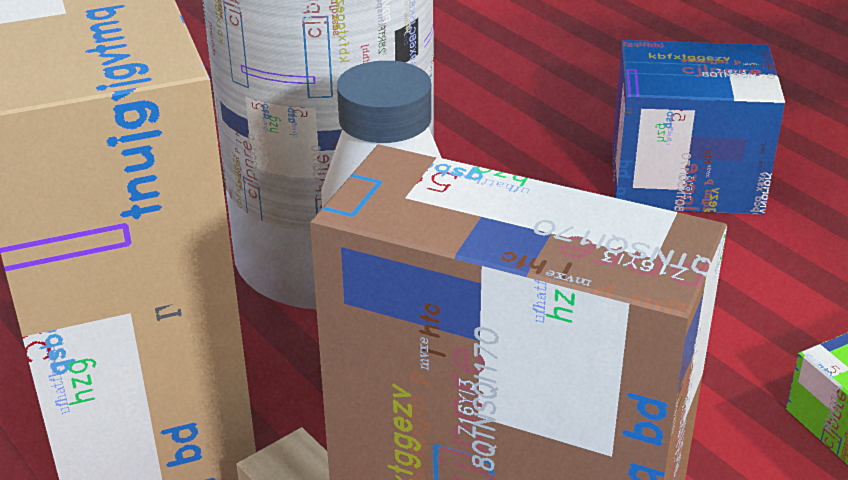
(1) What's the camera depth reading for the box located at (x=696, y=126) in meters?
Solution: About 0.549 meters
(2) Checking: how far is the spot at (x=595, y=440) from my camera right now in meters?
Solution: About 0.298 meters
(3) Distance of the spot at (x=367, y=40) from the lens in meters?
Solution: About 0.454 meters
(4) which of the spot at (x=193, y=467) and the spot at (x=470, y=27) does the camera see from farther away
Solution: The spot at (x=470, y=27)
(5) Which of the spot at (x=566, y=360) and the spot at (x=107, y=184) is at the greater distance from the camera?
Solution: The spot at (x=107, y=184)
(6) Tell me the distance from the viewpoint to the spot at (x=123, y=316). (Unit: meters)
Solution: About 0.388 meters
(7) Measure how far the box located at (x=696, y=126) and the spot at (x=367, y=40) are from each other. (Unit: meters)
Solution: About 0.169 meters
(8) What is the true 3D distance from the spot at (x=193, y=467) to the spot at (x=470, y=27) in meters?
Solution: About 0.369 meters
